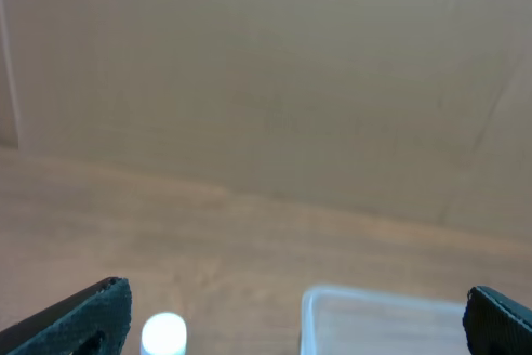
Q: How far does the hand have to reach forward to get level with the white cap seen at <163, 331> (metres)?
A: ~0.098 m
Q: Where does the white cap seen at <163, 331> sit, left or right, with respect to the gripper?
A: left
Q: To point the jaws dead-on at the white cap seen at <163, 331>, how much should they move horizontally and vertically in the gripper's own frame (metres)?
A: left by 0.091 m, down by 0.132 m
